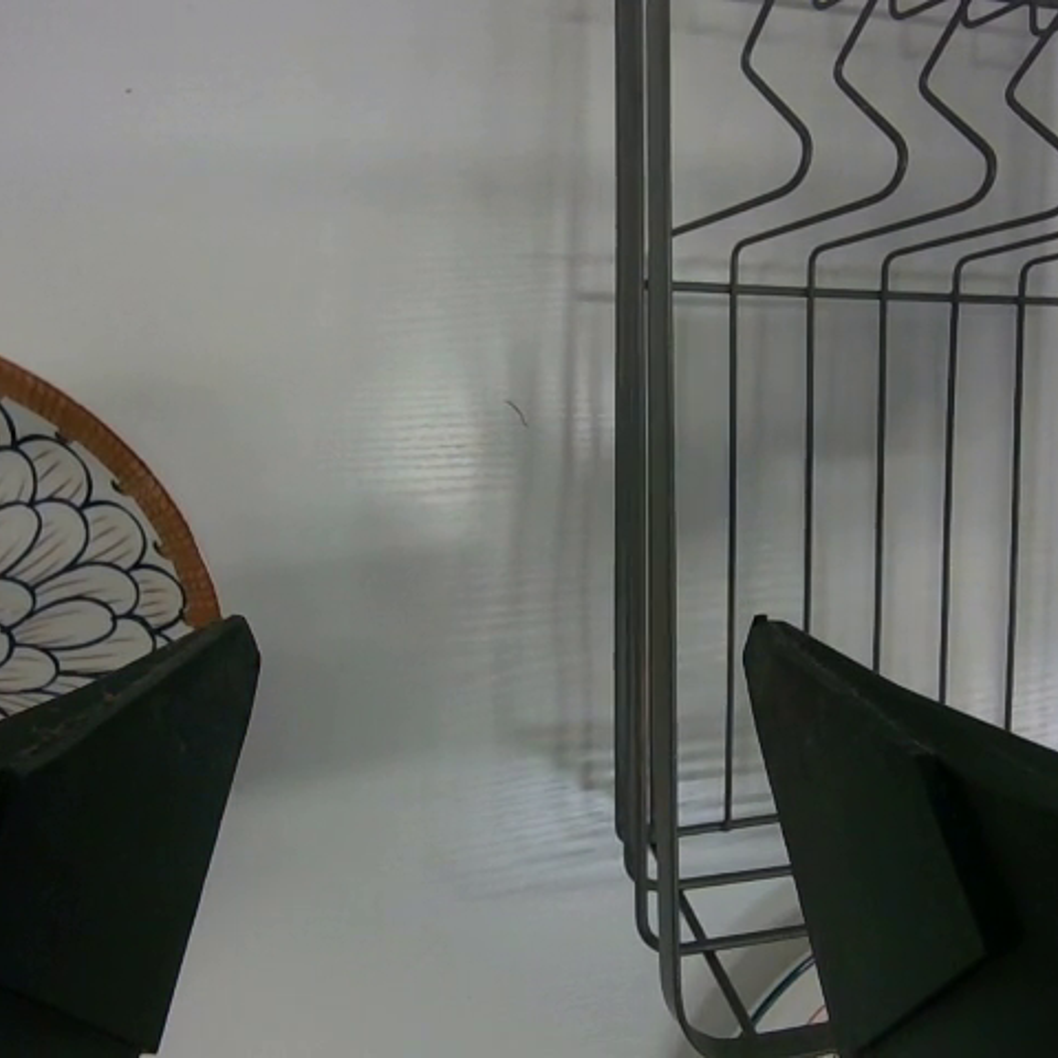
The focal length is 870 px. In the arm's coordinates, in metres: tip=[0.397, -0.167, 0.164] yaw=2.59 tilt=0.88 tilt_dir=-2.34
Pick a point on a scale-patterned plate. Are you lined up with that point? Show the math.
Scale-patterned plate: at (9, 556)
Where the gripper would land, going straight down: (398, 574)
Gap right in the picture: about -0.117 m
Gap up in the picture: about 0.009 m
Picture right, in the arm's axes = (cos(yaw), sin(yaw)) = (cos(2.59), sin(2.59)) = (-0.852, 0.524)
Picture up, in the arm's axes = (-sin(yaw), cos(yaw)) = (-0.524, -0.852)
Move = gap right * picture right + gap up * picture up = -0.117 * (-0.852, 0.524) + 0.009 * (-0.524, -0.852) = (0.095, -0.069) m
Goal = tip + move = (0.397, -0.167) + (0.095, -0.069) = (0.492, -0.236) m
Length of the move = sqrt(0.095^2 + (-0.069)^2) = 0.117 m
Lined up (within 0.02 m)? 0.117 >= 0.02, so no
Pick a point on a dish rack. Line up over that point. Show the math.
Dish rack: at (920, 314)
Where the gripper would land, going straight down: (398, 574)
Gap right in the picture: about 0.202 m
Gap up in the picture: about 0.099 m
Picture right, in the arm's axes = (cos(yaw), sin(yaw)) = (cos(2.59), sin(2.59)) = (-0.852, 0.524)
Picture up, in the arm's axes = (-sin(yaw), cos(yaw)) = (-0.524, -0.852)
Move = gap right * picture right + gap up * picture up = 0.202 * (-0.852, 0.524) + 0.099 * (-0.524, -0.852) = (-0.224, 0.022) m
Goal = tip + move = (0.397, -0.167) + (-0.224, 0.022) = (0.173, -0.145) m
Length of the move = sqrt((-0.224)^2 + 0.022^2) = 0.225 m
Lined up before moving (within 0.02 m)? 0.225 >= 0.02, so no
